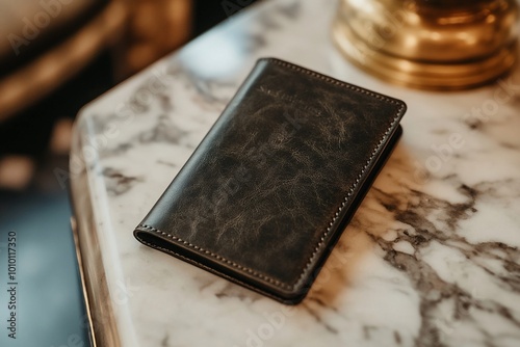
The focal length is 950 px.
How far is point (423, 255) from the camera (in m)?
0.545
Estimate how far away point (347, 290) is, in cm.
52.8
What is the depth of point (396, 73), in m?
0.635
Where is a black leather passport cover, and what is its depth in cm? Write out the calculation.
Location: (276, 179)
Edges: (192, 262), (365, 89)
Size in pixels = √((365 - 192)² + (262 - 89)²) = 245 px
Actual size ≈ 14.0 cm
Depth = focal length × actual size / size in pixels = 950 × 14.0 / 245 = 54.3 cm
